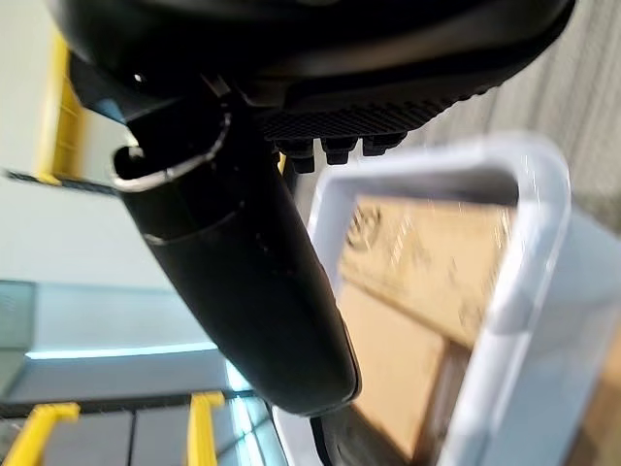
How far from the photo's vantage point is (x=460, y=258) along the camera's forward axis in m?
0.311

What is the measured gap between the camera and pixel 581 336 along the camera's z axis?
27.9 cm

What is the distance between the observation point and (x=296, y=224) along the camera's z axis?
62 millimetres

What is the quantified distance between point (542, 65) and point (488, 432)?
787 millimetres

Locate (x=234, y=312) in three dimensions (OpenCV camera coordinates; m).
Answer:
(-0.016, 0.015, 0.062)

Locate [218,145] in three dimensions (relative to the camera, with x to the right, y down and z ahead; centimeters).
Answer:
(-1.5, -1.6, 4.7)

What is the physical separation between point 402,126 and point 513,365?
204 millimetres

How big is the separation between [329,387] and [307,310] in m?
0.026

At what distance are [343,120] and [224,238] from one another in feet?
0.122

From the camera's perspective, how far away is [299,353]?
0.224 ft

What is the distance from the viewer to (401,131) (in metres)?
0.075

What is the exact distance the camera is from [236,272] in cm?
5.6

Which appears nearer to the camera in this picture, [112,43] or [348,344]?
[112,43]

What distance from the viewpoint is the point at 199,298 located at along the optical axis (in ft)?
0.193

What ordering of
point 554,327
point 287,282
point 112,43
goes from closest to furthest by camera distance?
point 112,43 < point 287,282 < point 554,327

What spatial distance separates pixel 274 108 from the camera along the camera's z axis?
0.177 feet

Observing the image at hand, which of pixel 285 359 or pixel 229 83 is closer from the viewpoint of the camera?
pixel 229 83

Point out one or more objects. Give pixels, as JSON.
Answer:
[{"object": "box wall", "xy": [520, 252]}]
